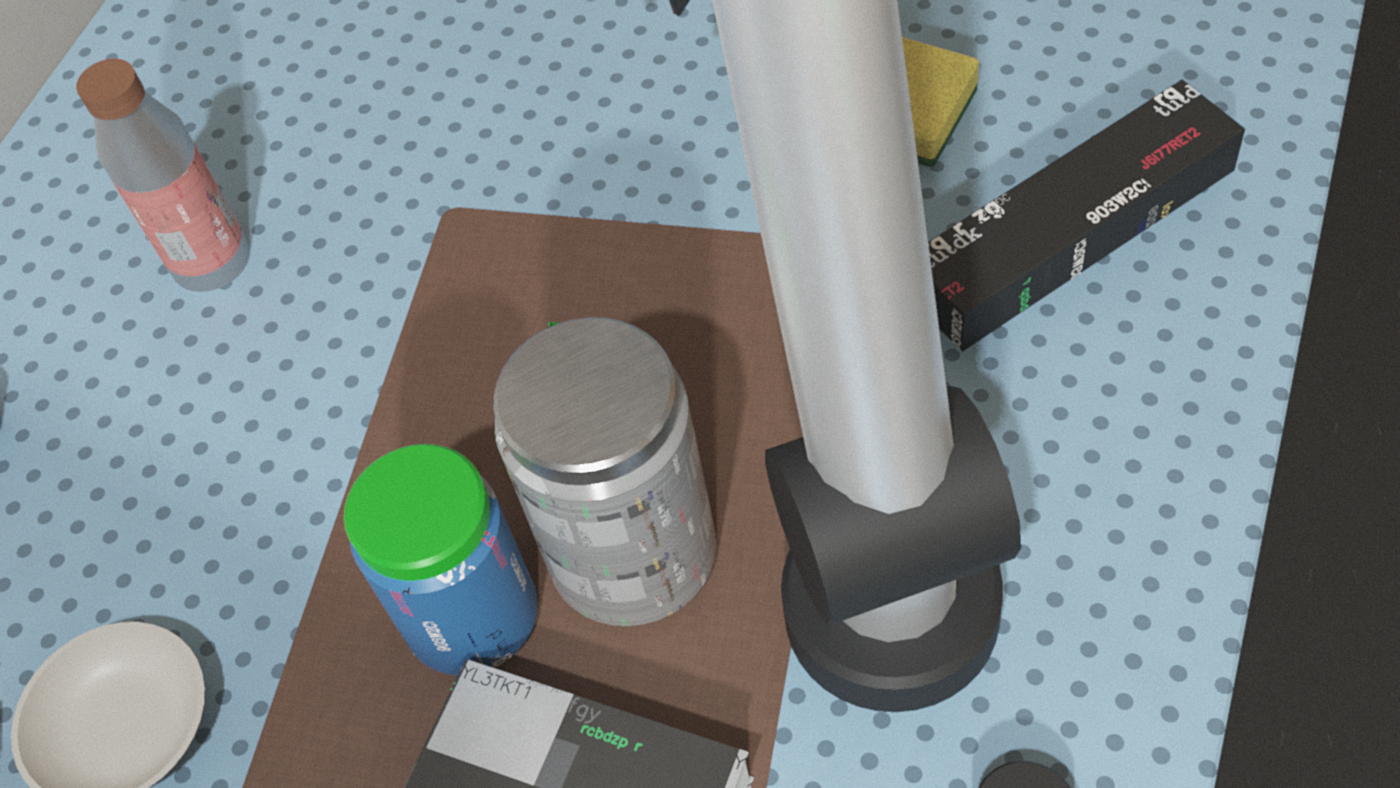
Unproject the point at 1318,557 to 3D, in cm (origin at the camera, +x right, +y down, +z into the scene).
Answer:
(57.7, 15.2, 150.8)

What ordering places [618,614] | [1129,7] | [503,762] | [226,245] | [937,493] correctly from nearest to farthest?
1. [937,493]
2. [503,762]
3. [618,614]
4. [226,245]
5. [1129,7]

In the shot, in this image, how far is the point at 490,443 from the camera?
2.764 ft

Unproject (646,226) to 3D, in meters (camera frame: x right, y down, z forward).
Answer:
(-0.030, -0.094, 0.910)

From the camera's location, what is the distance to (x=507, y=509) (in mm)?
820

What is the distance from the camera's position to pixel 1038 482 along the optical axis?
797mm

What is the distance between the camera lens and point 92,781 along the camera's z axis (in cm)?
75.8

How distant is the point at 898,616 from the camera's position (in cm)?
70.0

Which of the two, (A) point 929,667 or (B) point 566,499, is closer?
(B) point 566,499

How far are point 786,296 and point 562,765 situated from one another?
252mm

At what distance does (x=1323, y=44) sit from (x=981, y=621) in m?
0.43

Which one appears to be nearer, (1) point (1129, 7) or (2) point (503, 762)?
(2) point (503, 762)

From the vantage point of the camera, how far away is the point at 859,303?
0.57m

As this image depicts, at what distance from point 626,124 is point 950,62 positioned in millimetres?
191

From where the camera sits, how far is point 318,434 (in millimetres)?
858

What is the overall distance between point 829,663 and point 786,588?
42 mm

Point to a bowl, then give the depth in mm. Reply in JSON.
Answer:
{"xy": [109, 710], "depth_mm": 778}

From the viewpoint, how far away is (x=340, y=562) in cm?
81.3
